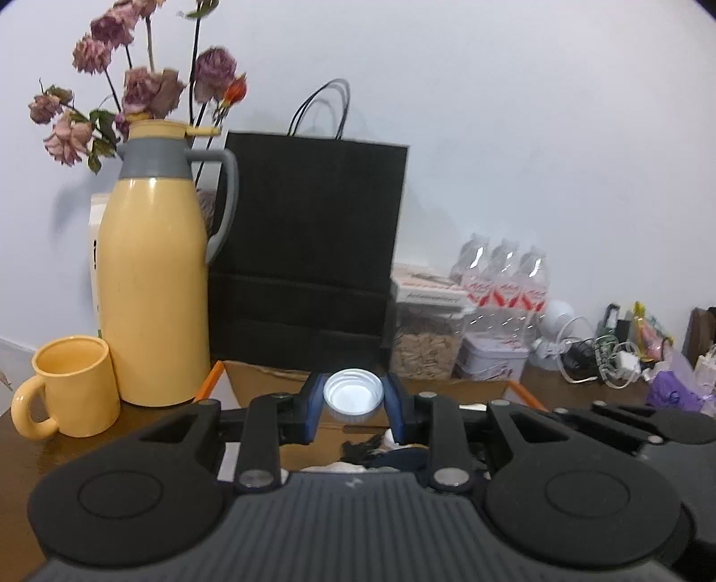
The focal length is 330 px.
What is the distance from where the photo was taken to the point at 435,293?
41.4 cm

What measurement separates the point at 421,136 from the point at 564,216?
32.9 centimetres

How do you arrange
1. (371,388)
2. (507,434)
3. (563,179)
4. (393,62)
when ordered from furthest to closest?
1. (563,179)
2. (393,62)
3. (371,388)
4. (507,434)

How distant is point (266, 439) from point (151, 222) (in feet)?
0.952

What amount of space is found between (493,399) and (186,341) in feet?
1.163

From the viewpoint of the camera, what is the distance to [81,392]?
228 millimetres

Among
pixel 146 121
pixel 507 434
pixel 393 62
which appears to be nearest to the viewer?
pixel 507 434

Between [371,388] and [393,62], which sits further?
[393,62]

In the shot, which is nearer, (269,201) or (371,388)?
(371,388)

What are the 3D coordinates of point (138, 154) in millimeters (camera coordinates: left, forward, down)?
(223, 267, -148)

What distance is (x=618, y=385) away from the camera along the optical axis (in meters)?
0.503

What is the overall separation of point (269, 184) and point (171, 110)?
169 mm

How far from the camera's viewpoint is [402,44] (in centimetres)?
45.2

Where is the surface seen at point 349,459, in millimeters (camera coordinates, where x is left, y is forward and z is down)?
(5, 277, 144)

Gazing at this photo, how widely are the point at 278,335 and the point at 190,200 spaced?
0.223 metres

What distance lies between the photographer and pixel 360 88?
475 millimetres

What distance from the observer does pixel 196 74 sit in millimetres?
292

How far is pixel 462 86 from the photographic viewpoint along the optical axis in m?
0.481

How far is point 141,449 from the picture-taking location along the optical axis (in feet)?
0.198

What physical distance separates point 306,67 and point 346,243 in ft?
1.053

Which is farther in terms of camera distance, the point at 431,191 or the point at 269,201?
the point at 431,191

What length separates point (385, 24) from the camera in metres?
0.438

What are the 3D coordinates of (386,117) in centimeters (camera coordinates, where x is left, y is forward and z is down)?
(-5.0, 49.3, -29.8)
